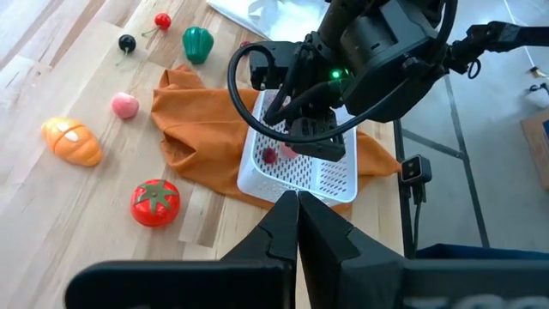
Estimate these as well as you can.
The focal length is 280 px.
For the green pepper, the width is 47 millimeters.
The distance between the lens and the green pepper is 438 millimeters.
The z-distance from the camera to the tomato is 304 millimeters.
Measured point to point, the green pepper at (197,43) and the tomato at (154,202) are 266 millimeters apart.
